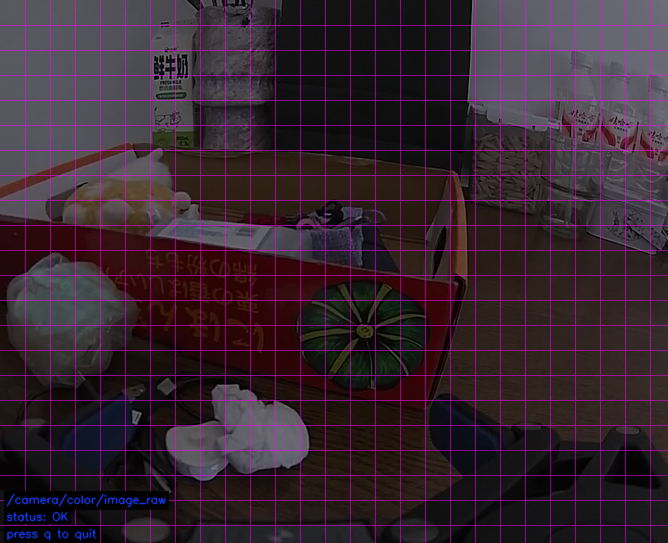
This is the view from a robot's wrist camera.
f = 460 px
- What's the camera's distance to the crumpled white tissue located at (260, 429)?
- 0.164 meters
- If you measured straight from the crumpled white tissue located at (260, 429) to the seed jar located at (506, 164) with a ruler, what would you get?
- 0.476 meters
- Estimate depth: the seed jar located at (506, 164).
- 0.528 meters
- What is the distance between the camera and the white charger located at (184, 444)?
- 0.166 meters
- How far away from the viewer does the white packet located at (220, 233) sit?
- 0.218 meters
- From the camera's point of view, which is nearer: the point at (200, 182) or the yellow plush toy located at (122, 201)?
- the yellow plush toy located at (122, 201)
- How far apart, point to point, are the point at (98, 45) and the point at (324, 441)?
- 0.884 meters
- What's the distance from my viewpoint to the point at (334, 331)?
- 0.201 meters
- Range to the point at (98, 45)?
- 0.738 meters
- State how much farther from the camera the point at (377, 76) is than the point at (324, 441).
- 0.341 meters
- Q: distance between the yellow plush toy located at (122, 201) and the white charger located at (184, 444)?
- 0.191 meters
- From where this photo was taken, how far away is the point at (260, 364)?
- 0.221 meters
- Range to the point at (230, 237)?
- 0.215 meters
